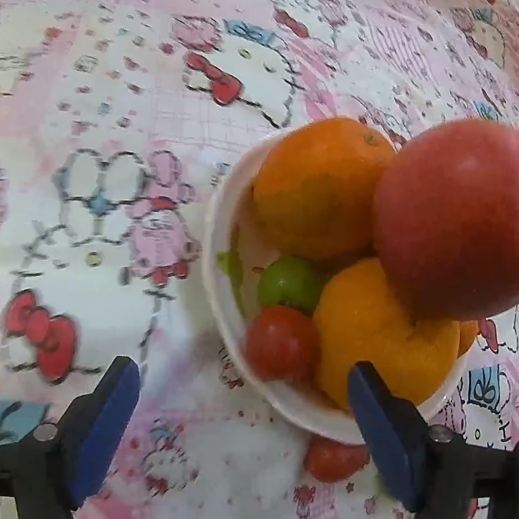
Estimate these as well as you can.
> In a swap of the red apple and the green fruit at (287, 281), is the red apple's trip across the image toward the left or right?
left
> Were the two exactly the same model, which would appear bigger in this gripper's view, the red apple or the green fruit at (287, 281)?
the red apple
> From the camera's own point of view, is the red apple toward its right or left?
right
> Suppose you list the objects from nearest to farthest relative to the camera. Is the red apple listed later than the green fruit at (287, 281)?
no
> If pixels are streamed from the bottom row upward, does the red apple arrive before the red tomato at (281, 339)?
no
